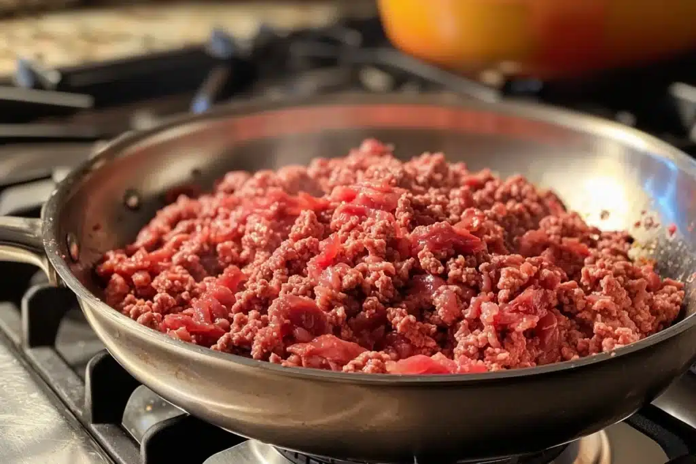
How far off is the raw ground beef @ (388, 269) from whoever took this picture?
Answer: 0.44 m.
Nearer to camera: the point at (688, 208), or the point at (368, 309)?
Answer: The point at (368, 309).
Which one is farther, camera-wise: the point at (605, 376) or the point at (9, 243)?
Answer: The point at (9, 243).
